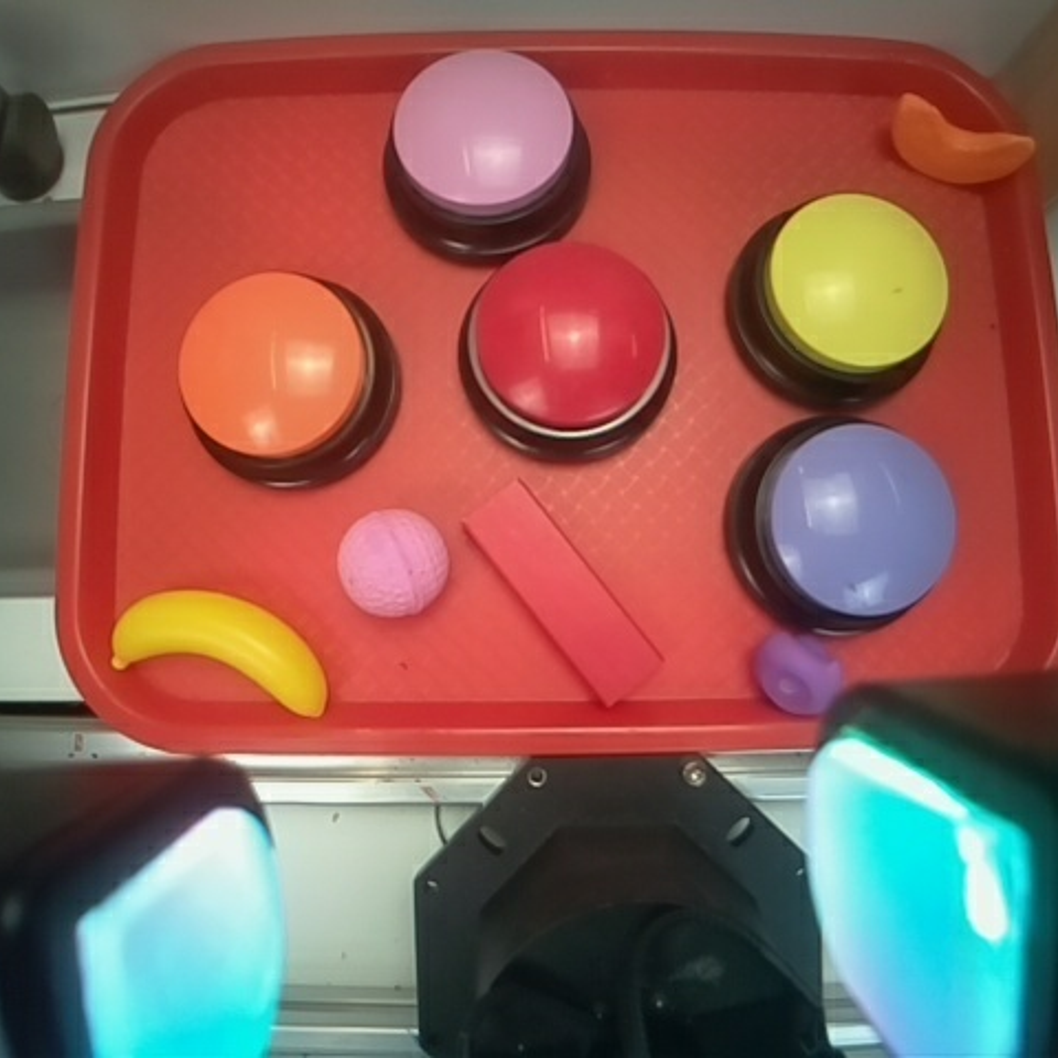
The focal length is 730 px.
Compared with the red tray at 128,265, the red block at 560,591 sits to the right in the photo.
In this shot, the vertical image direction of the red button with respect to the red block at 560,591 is up.
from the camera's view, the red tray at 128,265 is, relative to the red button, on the left.
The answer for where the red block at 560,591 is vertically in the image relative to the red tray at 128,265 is down.
